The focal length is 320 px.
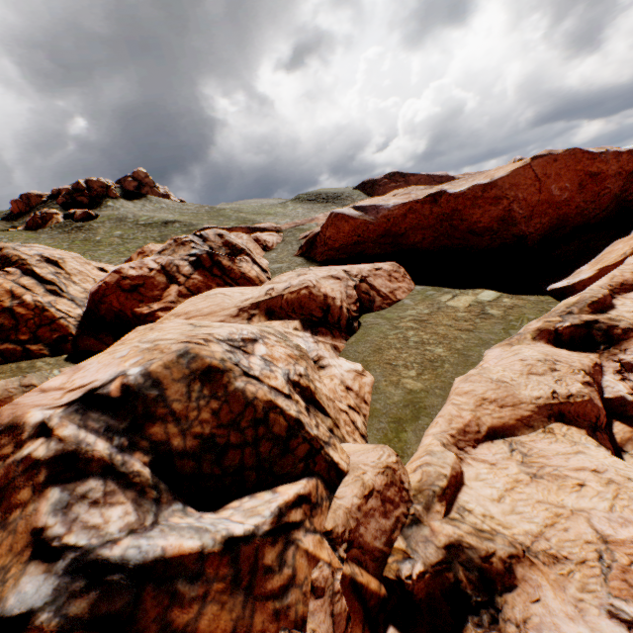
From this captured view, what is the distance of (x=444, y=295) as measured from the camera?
25.9m

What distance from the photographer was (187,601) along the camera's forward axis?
5070 mm

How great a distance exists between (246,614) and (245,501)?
2.00 metres

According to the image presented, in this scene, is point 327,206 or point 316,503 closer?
point 316,503

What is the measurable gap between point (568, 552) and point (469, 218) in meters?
30.3

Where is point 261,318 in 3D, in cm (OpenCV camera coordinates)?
(-347, 16, 2000)

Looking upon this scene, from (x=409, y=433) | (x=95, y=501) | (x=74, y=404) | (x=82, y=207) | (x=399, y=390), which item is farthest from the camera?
(x=82, y=207)

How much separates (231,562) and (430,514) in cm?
544

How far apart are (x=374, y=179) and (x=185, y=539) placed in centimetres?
8291

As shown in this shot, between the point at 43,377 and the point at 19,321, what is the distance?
8.26 metres

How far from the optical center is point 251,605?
562 cm

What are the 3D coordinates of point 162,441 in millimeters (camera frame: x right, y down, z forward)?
(-3500, 2847, 7203)

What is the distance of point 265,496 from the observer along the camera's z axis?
7305 millimetres

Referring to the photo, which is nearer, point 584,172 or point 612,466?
point 612,466

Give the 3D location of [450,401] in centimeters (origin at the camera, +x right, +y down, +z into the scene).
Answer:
(519, 328, 1226)

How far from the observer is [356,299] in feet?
74.9

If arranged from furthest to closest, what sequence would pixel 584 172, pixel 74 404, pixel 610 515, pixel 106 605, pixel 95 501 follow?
pixel 584 172 → pixel 610 515 → pixel 74 404 → pixel 95 501 → pixel 106 605

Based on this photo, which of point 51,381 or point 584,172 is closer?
point 51,381

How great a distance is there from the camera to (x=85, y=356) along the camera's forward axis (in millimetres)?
20969

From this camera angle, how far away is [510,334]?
64.7 feet

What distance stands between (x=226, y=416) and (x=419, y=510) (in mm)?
5788

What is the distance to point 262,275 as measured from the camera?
31.7 m

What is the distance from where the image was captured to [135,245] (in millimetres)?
49188
